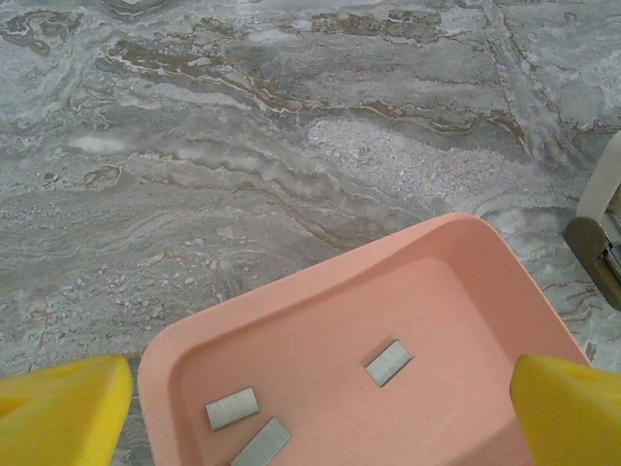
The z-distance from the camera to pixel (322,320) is 8.1 inches.
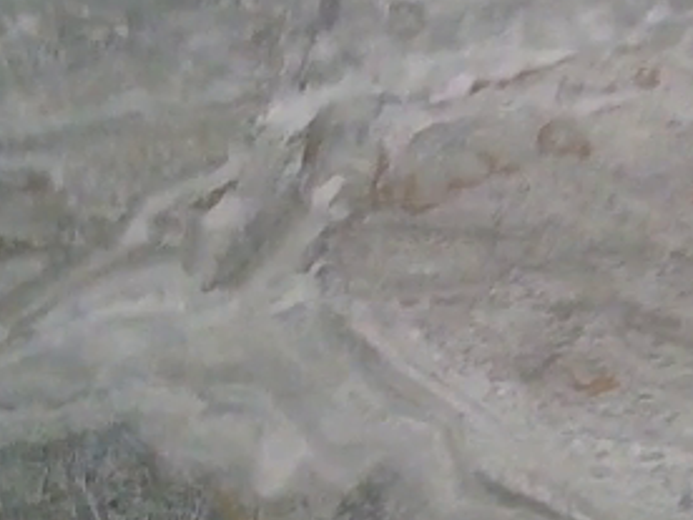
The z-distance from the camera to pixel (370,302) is 8.9 inches.
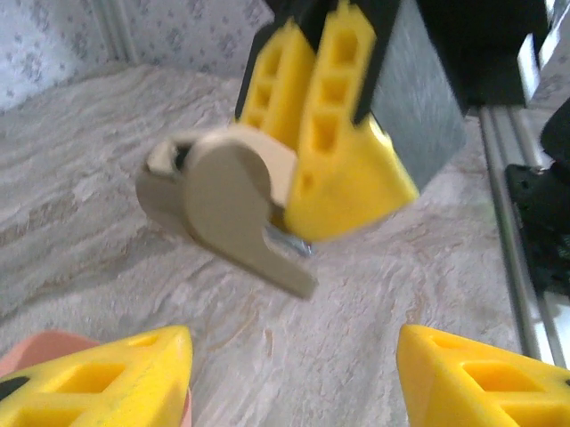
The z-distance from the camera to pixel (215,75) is 26.1 inches.
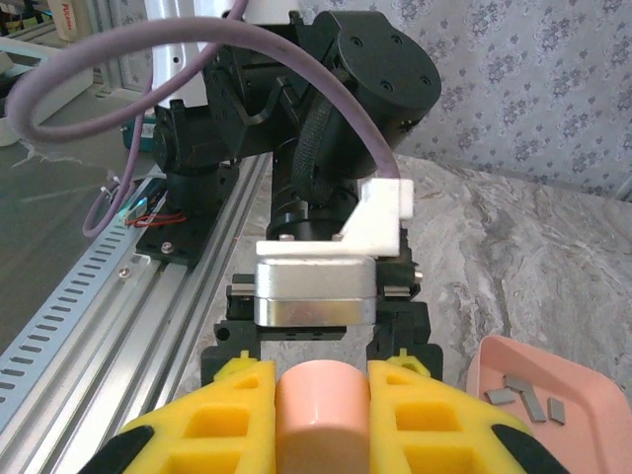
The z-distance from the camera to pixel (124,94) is 27.4 inches.
